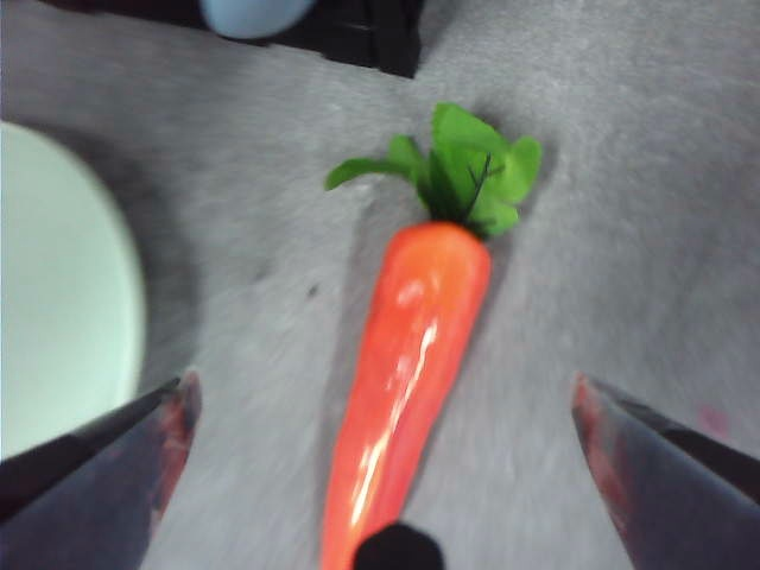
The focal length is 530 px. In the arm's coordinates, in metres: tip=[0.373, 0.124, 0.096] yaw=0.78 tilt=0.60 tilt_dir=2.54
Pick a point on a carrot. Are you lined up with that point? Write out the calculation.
Carrot: pixel (410, 358)
Where the gripper would land, going straight down: (406, 390)
Gap right in the image ~ 0.001 m
Gap up in the image ~ 0.011 m
Image right, in the arm's axes = (cos(yaw), sin(yaw)) = (cos(0.78), sin(0.78)) = (0.711, 0.703)
Image up, in the arm's axes = (-sin(yaw), cos(yaw)) = (-0.703, 0.711)
Move = gap right * image right + gap up * image up = 0.001 * (0.711, 0.703) + 0.011 * (-0.703, 0.711) = (-0.007, 0.009) m
New position = tip + move = (0.373, 0.124) + (-0.007, 0.009) = (0.366, 0.133) m
Length of the move = sqrt((-0.007)**2 + 0.009**2) = 0.011 m
Lined up (within 0.02 m)? 0.011 < 0.02, so yes
